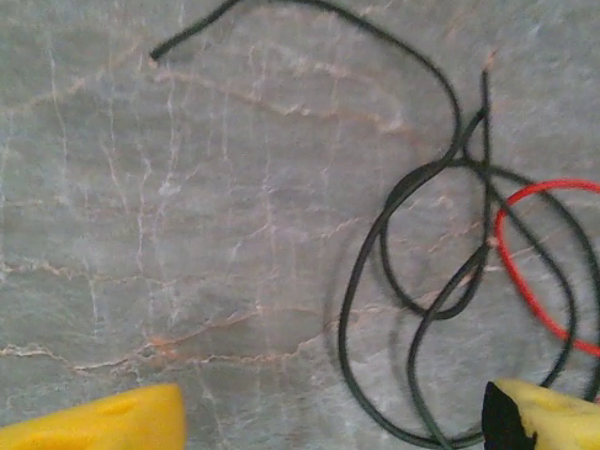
From this vantage point, how far off is the spot at (216, 423)?
=> around 164 mm
From this vantage point, how far off is the spot at (244, 169)?
=> around 183 mm
From this vantage point, how far off is the spot at (143, 353)?
=> around 164 mm
